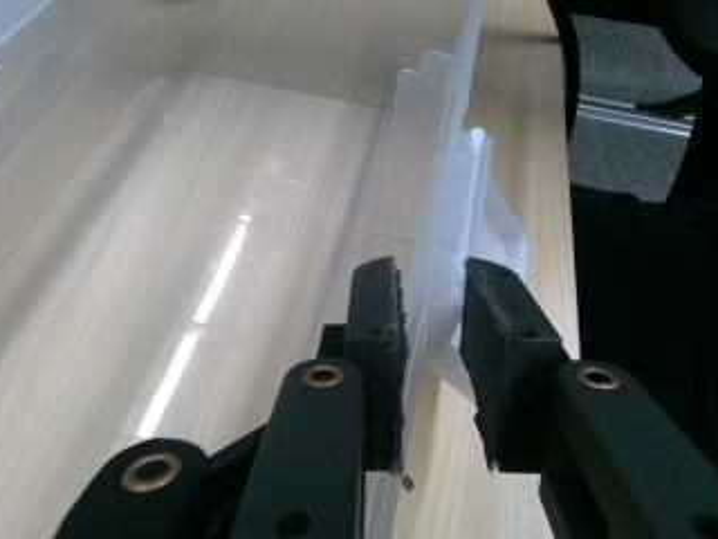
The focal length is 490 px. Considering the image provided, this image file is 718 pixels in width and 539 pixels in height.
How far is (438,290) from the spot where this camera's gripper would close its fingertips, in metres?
0.011

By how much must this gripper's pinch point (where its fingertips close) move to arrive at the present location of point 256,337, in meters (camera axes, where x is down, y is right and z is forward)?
(0.022, -0.060, 0.100)

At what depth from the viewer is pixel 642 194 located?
1.117 m

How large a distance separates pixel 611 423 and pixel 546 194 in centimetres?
22.4

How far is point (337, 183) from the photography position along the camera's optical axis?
0.261m

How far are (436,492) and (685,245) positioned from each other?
10.54 inches

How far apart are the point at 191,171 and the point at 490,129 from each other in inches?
6.79

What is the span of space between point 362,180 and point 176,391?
13.8 cm

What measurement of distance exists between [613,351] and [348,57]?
259 millimetres

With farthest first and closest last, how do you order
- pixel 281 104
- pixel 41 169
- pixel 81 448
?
pixel 281 104, pixel 41 169, pixel 81 448

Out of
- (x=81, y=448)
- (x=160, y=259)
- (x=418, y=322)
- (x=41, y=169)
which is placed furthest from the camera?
(x=41, y=169)

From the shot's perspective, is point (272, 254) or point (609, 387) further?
point (272, 254)

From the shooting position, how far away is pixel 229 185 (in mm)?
258

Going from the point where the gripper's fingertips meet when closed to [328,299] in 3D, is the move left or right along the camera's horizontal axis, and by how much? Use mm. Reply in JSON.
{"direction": "left", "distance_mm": 30}

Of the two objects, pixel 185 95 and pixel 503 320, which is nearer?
pixel 503 320

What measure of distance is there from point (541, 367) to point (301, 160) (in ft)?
0.709

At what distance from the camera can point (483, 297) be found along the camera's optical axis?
0.295 feet

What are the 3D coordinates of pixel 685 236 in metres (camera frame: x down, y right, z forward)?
(-0.023, 0.233, 0.332)

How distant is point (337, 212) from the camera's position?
0.251m

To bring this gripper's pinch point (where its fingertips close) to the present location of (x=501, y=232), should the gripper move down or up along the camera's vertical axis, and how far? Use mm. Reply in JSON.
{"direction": "up", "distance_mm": 20}

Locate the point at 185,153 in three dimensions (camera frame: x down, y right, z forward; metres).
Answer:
(-0.063, -0.093, 0.269)

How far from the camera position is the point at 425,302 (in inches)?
3.81

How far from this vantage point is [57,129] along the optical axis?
0.904 feet

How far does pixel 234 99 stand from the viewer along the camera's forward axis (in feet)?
0.962

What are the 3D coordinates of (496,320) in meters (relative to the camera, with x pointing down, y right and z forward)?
(0.009, 0.024, 0.082)

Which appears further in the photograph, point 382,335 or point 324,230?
point 324,230

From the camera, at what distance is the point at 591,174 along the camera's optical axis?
1.146 meters
